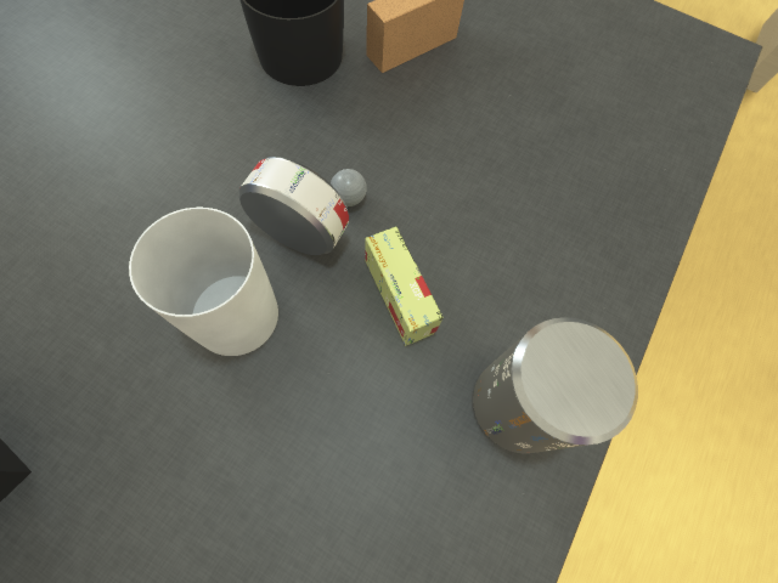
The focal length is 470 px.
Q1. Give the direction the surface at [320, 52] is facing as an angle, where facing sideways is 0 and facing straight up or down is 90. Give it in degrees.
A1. 3

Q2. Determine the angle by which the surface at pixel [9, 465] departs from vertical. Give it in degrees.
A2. 0

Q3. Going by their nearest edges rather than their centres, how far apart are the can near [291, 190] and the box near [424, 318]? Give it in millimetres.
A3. 19

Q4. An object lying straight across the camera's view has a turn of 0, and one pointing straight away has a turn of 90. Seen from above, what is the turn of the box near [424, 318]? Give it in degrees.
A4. 66

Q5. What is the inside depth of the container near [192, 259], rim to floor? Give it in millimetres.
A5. 103

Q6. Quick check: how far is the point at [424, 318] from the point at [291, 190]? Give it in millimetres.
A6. 134

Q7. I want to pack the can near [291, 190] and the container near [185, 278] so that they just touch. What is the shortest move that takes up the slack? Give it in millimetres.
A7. 36

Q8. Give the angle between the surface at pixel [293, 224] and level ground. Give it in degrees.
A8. 90

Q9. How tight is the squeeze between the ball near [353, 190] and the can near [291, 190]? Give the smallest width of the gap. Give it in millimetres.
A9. 20

